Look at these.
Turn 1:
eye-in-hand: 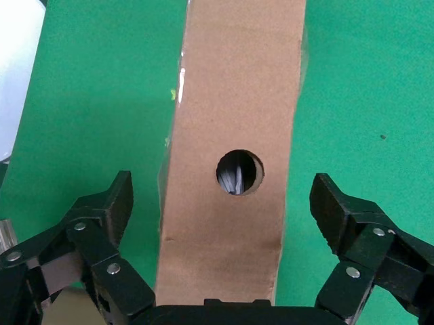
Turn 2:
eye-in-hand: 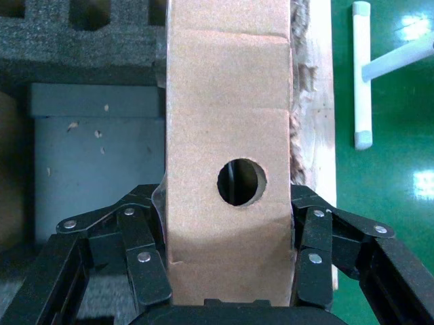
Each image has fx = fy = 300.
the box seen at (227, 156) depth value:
12 cm
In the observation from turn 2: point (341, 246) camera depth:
11 cm
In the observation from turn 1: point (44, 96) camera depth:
36 cm
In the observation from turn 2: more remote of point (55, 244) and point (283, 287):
point (283, 287)
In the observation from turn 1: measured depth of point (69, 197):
36 cm
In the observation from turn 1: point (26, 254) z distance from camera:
9 cm
